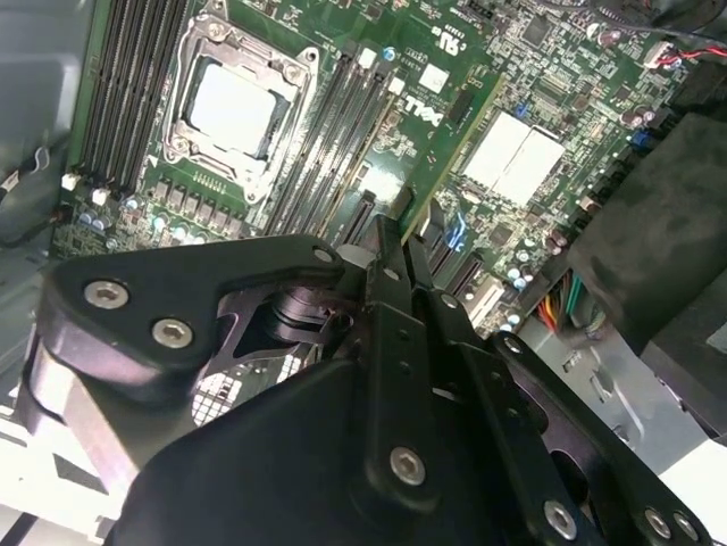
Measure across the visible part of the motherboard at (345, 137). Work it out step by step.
True size ≈ 31.8 cm
Opposite edges: (81, 91), (598, 181)
Size in pixels = √((598 - 81)² + (181 - 91)²) = 525 px
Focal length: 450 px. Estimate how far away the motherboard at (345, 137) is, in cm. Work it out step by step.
Depth = focal length × true size / size in pixels = 450 × 31.8 / 525 = 27.3 cm
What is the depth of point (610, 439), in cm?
9.7
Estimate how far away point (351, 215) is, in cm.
29.3
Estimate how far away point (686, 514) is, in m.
0.084
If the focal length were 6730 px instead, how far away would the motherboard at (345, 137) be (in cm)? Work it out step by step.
Depth = focal length × true size / size in pixels = 6730 × 31.8 / 525 = 407.6 cm
